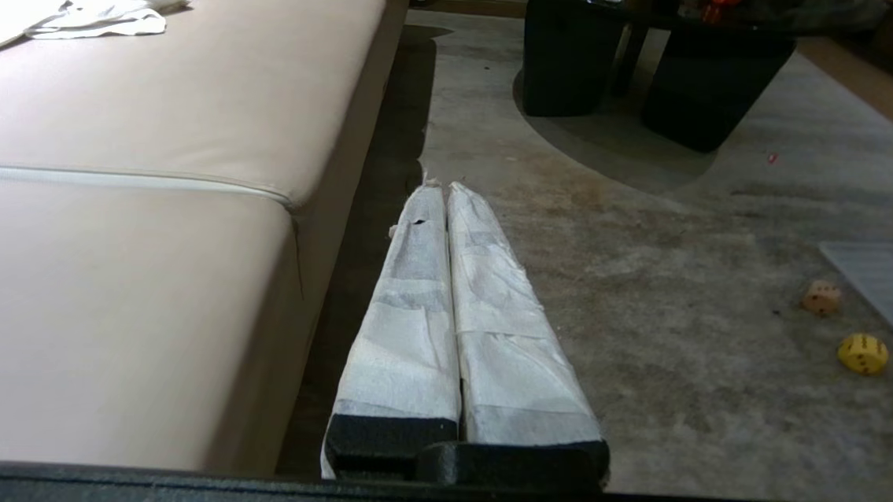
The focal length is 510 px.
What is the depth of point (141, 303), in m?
0.403
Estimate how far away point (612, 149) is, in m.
1.459
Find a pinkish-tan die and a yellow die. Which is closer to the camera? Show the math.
Pinkish-tan die: pixel (820, 300), depth: about 99.2 cm
Yellow die: pixel (861, 349), depth: about 89.5 cm
Depths: 89.5 < 99.2
Closer to the camera: yellow die
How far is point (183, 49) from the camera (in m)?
0.783
